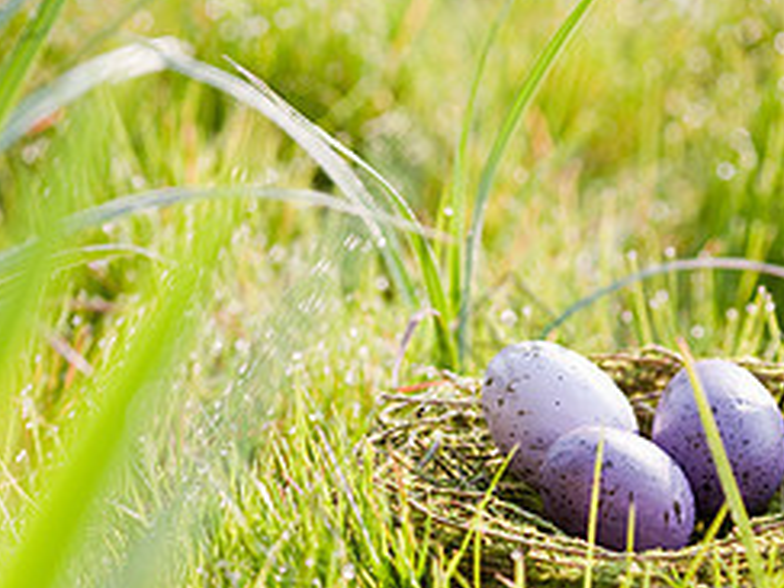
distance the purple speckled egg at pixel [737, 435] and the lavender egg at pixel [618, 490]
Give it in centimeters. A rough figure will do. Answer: Somewhere around 3 centimeters.
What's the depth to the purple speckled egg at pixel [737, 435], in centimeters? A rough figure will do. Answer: That's 44 centimeters.
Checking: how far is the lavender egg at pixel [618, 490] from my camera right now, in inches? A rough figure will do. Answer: Roughly 17 inches.
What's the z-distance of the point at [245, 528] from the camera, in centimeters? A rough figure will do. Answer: Looks like 42 centimeters.
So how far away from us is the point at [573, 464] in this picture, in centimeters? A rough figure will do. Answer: Somewhere near 43 centimeters.
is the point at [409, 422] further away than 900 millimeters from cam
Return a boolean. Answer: false
